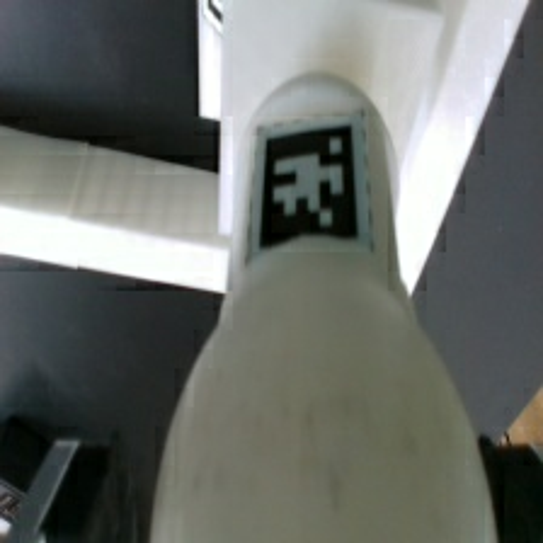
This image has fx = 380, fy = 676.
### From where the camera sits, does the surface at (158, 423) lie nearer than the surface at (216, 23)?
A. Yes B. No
B.

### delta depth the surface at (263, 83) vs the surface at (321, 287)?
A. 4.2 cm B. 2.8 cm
A.

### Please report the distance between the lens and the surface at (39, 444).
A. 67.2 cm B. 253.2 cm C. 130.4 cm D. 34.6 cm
D.

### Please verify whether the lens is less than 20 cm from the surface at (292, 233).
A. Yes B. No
A.

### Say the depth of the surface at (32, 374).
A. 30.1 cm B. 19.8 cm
A.

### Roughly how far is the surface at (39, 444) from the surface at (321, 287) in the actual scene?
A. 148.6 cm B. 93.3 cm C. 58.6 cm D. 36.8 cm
D.

